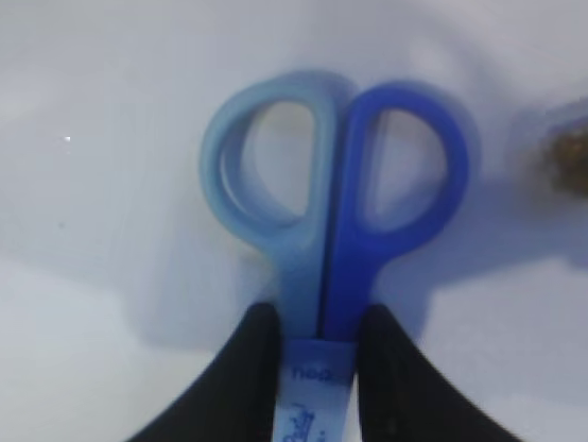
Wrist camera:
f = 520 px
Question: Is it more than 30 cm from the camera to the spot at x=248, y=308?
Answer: no

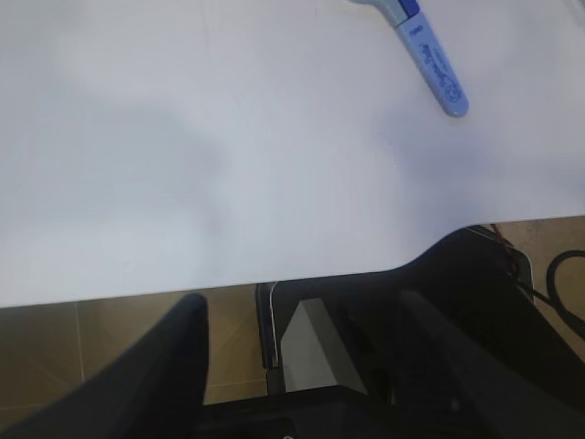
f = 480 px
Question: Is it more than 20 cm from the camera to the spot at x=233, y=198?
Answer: yes

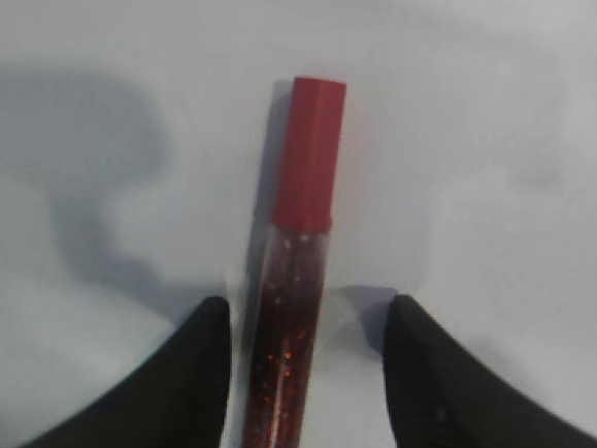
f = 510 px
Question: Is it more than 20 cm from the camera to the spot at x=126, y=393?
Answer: no

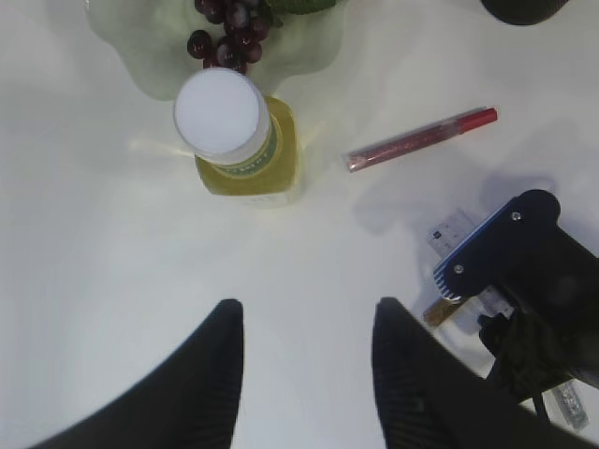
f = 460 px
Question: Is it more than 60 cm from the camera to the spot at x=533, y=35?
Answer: no

